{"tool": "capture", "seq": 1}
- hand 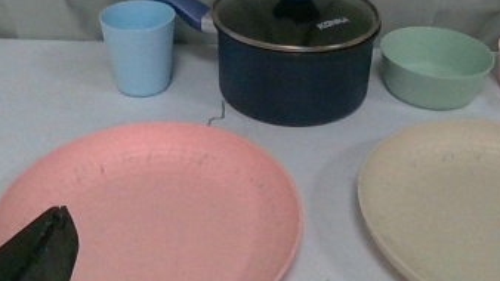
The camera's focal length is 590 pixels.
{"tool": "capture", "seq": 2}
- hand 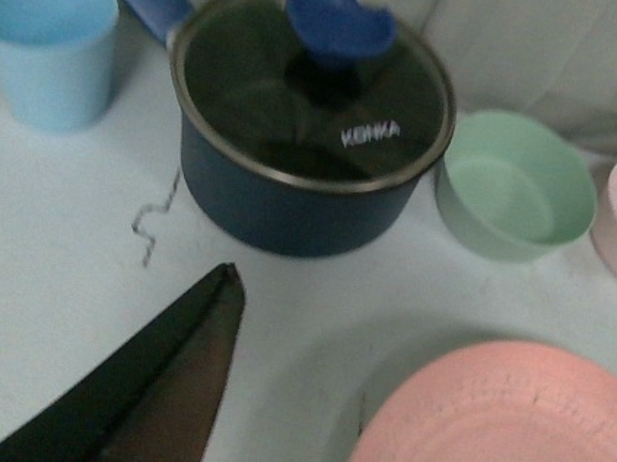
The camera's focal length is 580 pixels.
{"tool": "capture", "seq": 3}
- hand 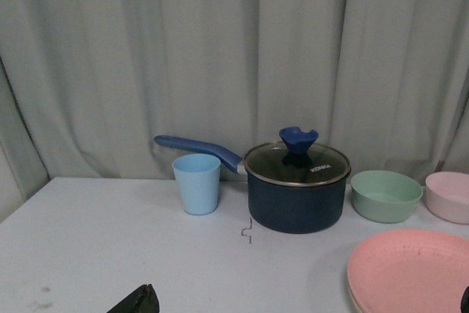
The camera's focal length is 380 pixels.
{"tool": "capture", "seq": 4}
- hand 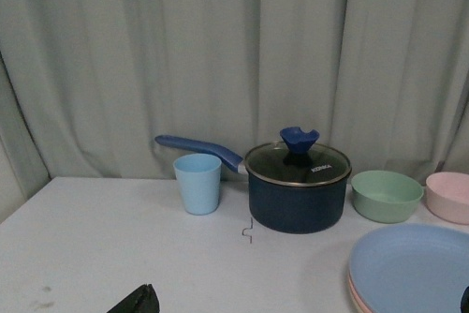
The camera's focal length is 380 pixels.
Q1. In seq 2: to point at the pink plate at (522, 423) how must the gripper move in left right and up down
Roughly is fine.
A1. Right 6 cm, down 24 cm

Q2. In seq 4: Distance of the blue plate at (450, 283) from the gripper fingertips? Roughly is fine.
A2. 44 cm

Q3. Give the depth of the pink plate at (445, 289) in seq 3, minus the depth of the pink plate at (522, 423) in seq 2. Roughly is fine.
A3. 13 cm

